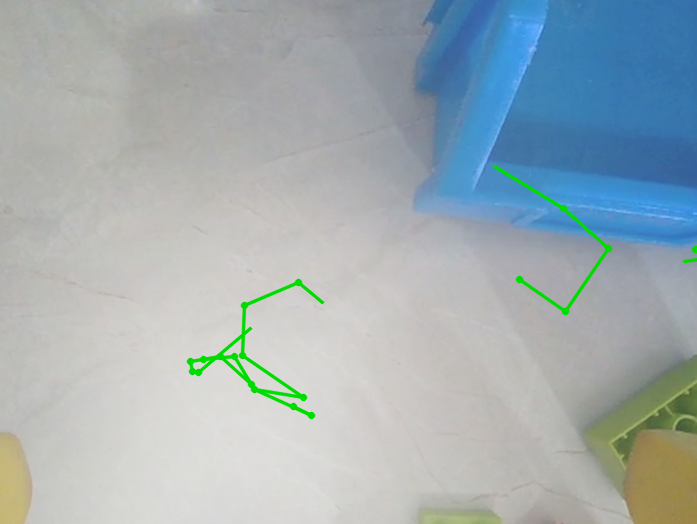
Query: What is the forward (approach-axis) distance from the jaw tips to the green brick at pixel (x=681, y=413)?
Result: 115 mm.
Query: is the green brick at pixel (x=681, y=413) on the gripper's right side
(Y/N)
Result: Y.
